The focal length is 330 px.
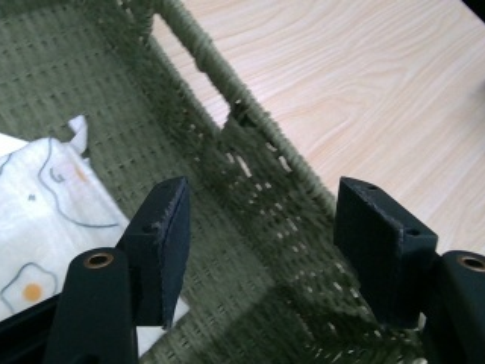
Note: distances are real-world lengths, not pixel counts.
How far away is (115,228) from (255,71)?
0.200m

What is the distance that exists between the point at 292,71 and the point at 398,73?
0.141 m

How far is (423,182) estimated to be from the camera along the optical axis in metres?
0.334

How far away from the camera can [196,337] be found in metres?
0.215

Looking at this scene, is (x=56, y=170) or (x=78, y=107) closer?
(x=56, y=170)

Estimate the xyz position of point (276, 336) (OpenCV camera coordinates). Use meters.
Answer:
(0.024, 0.108, 0.231)

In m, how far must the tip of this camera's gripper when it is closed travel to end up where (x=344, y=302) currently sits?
0.100

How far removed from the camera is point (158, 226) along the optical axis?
0.075 metres

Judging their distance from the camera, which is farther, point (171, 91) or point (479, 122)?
point (479, 122)

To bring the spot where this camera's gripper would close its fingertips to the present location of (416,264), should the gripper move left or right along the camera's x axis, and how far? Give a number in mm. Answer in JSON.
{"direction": "right", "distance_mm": 31}

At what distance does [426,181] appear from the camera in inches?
13.19

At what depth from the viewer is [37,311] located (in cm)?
6.1

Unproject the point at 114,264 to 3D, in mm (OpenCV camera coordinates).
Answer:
(-26, 17, 66)

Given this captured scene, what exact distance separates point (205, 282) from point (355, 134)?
20.9cm

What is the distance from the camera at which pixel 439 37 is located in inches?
17.42

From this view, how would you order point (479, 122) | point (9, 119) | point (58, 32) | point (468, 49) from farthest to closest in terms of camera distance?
1. point (468, 49)
2. point (479, 122)
3. point (58, 32)
4. point (9, 119)

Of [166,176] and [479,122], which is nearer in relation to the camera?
[166,176]

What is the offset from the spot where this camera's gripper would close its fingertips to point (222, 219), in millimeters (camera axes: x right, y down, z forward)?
(-23, 21, 136)

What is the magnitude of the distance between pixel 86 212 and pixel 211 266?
0.299ft

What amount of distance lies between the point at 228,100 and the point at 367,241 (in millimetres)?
106

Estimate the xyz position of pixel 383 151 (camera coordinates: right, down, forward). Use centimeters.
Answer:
(14.1, -3.1, 33.4)

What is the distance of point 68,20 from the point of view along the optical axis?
0.902ft

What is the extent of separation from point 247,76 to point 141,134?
0.400 ft

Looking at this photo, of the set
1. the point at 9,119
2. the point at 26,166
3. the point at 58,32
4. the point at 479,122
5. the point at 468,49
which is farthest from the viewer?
the point at 468,49

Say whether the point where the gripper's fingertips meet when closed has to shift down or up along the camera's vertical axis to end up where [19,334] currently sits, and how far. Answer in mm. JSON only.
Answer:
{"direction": "down", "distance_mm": 20}

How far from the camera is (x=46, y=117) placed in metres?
0.239

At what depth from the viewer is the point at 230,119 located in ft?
0.573
